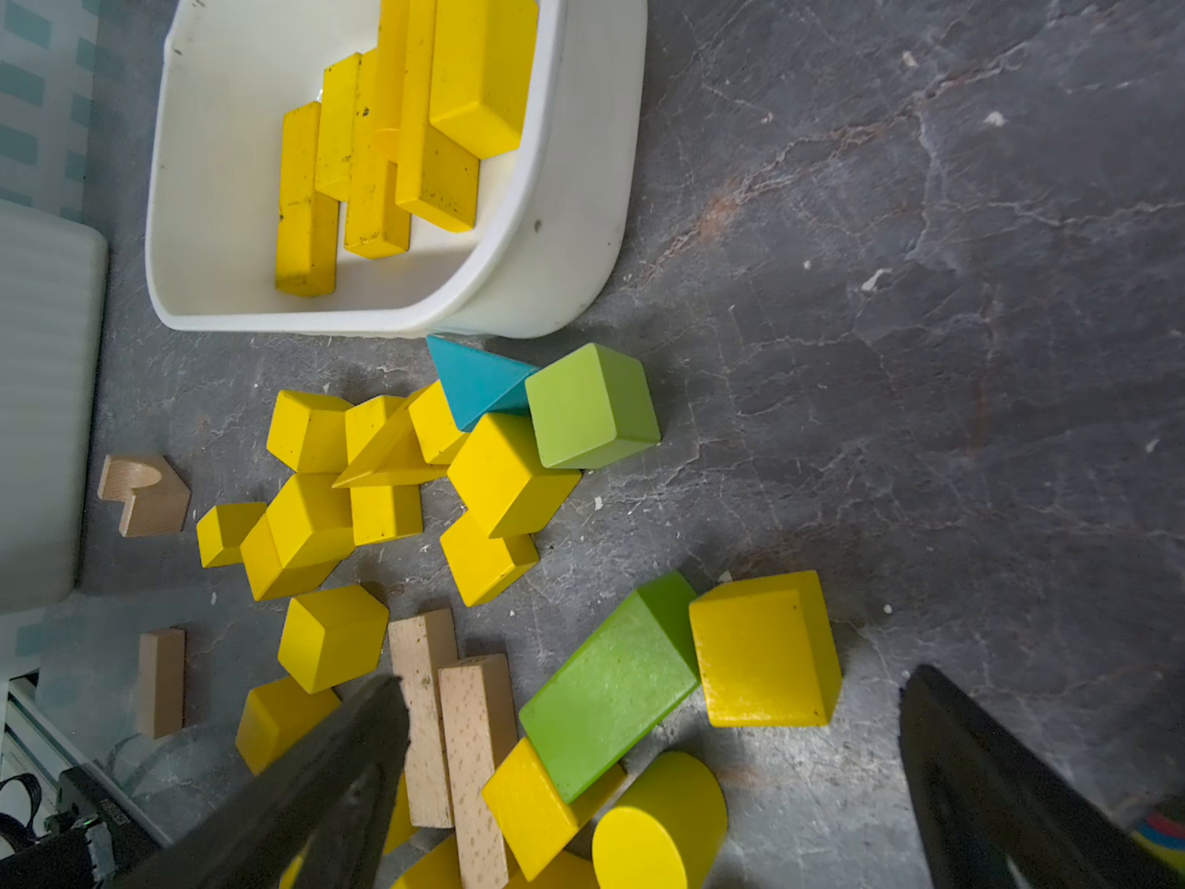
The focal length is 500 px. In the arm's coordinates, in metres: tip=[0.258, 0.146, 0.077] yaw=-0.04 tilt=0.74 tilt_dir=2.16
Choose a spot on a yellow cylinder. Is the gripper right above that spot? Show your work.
Yellow cylinder: pixel (662, 823)
Going straight down, the gripper lands at: (719, 657)
Offset right in the picture ≈ -0.017 m
Offset up in the picture ≈ -0.044 m
Picture right, in the arm's axes = (cos(yaw), sin(yaw)) = (cos(-0.04), sin(-0.04)) = (0.999, -0.040)
Picture up, in the arm's axes = (-sin(yaw), cos(yaw)) = (0.040, 0.999)
Move = offset right × picture right + offset up × picture up = -0.017 × (0.999, -0.040) + (-0.044) × (0.040, 0.999) = (-0.019, -0.043) m
Goal = tip + move = (0.258, 0.146) + (-0.019, -0.043) = (0.239, 0.103) m
Length of the move = √((-0.019)² + (-0.043)²) = 0.047 m
Lined up (within 0.02 m)? 0.047 ≥ 0.02, so no
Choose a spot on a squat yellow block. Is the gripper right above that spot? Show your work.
Squat yellow block: pixel (763, 653)
Going straight down, the gripper lands at: (719, 657)
Offset right in the picture ≈ 0.012 m
Offset up in the picture ≈ 0.001 m
Picture right, in the arm's axes = (cos(yaw), sin(yaw)) = (cos(-0.04), sin(-0.04)) = (0.999, -0.040)
Picture up, in the arm's axes = (-sin(yaw), cos(yaw)) = (0.040, 0.999)
Move = offset right × picture right + offset up × picture up = 0.012 × (0.999, -0.040) + 0.001 × (0.040, 0.999) = (0.012, 0.001) m
Goal = tip + move = (0.258, 0.146) + (0.012, 0.001) = (0.270, 0.147) m
Length of the move = √(0.012² + 0.001²) = 0.012 m
Lined up (within 0.02 m)? 0.012 < 0.02, so yes
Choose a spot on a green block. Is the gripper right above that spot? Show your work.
Green block: pixel (609, 692)
Going straight down, the gripper lands at: (719, 657)
Offset right in the picture ≈ -0.034 m
Offset up in the picture ≈ -0.014 m
Picture right, in the arm's axes = (cos(yaw), sin(yaw)) = (cos(-0.04), sin(-0.04)) = (0.999, -0.040)
Picture up, in the arm's axes = (-sin(yaw), cos(yaw)) = (0.040, 0.999)
Move = offset right × picture right + offset up × picture up = -0.034 × (0.999, -0.040) + (-0.014) × (0.040, 0.999) = (-0.035, -0.013) m
Goal = tip + move = (0.258, 0.146) + (-0.035, -0.013) = (0.223, 0.133) m
Length of the move = √((-0.035)² + (-0.013)²) = 0.037 m
Lined up (within 0.02 m)? 0.037 ≥ 0.02, so no
